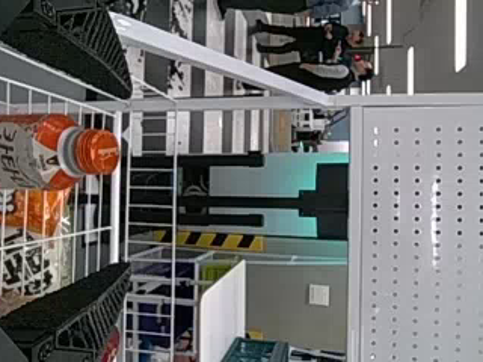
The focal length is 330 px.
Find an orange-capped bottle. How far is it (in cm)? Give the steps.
Position in the image: (44, 151)
Edges: (54, 115), (54, 189)
Size in the image = 189 - 115 = 74 px
True size ≈ 6.4 cm
Depth = focal length × true size / size in the image = 330 × 6.4 / 74 = 28.5 cm
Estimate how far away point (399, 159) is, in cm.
41.3
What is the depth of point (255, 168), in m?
2.275
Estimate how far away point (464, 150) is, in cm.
40.0
